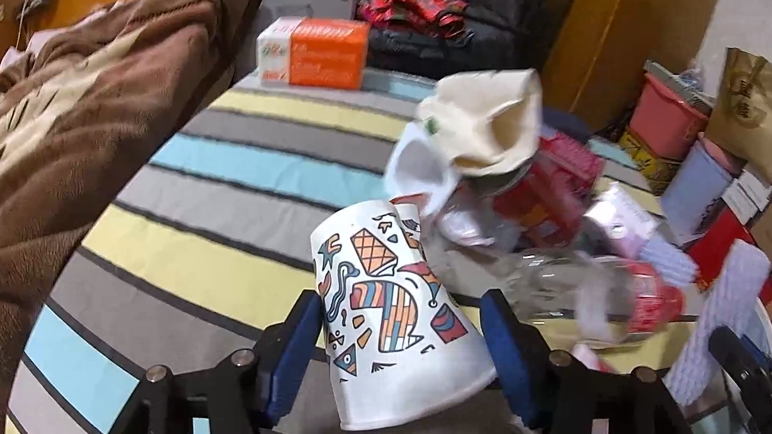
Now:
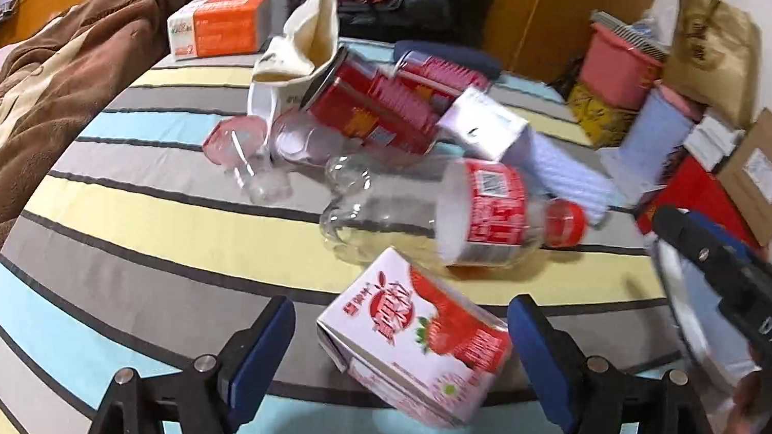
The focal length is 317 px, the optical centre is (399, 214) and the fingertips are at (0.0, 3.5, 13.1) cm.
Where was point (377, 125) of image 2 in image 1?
[547, 219]
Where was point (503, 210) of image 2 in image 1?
[652, 308]
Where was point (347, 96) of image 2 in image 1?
[533, 192]
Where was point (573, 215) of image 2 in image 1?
[676, 299]
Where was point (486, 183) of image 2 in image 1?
[645, 286]
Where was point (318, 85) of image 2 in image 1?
[509, 178]
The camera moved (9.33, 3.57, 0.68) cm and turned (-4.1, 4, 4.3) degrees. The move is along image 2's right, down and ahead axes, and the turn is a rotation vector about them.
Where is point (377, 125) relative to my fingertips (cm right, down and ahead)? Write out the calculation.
Same point in image 1: (547, 219)
Lens distortion: too large to triangulate
Depth ~ 18.3 cm
Right of the camera = (x - centre x) * depth / focal length = (377 - 399) * 18.3 / 317 = -1.3 cm
Down from the camera = (y - centre y) * depth / focal length = (125 - 214) * 18.3 / 317 = -5.1 cm
From the fingertips = (right, down, depth) - fingertips = (-1.3, -5.1, 18.3) - (0.0, 3.5, 13.1) = (-1.3, -8.6, 5.2) cm
Is that point where the fingertips would close? no
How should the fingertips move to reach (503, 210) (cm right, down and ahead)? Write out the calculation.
Same point in image 1: (652, 308)
Lens distortion: too large to triangulate
Depth ~ 14.3 cm
Right of the camera ~ 4.9 cm
Down from the camera ~ -0.2 cm
From the fingertips = (right, down, depth) - fingertips = (4.9, -0.2, 14.3) - (0.0, 3.5, 13.1) = (4.9, -3.7, 1.2) cm
Is that point where the fingertips would close? no
